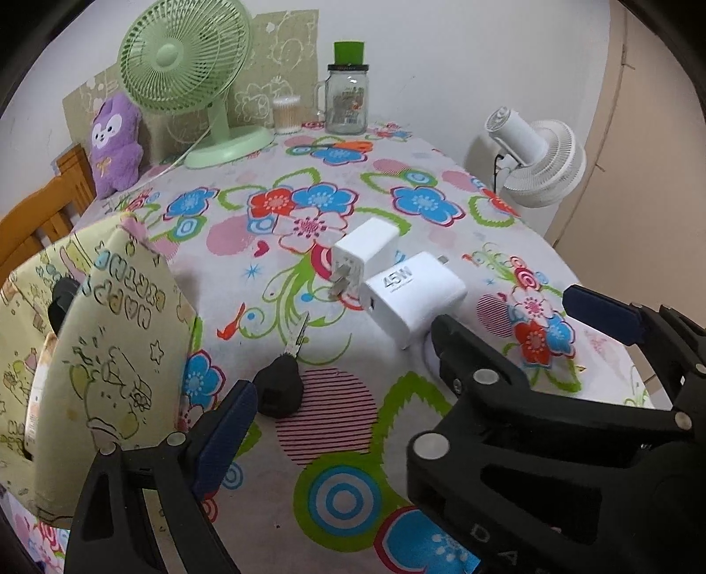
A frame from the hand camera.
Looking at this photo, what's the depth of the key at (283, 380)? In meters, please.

0.148 m

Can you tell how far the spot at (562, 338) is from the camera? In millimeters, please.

174 mm

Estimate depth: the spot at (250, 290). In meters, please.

0.195 m

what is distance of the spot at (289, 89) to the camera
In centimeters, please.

42.1 cm

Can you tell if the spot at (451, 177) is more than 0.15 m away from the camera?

yes

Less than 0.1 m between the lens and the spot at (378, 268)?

no

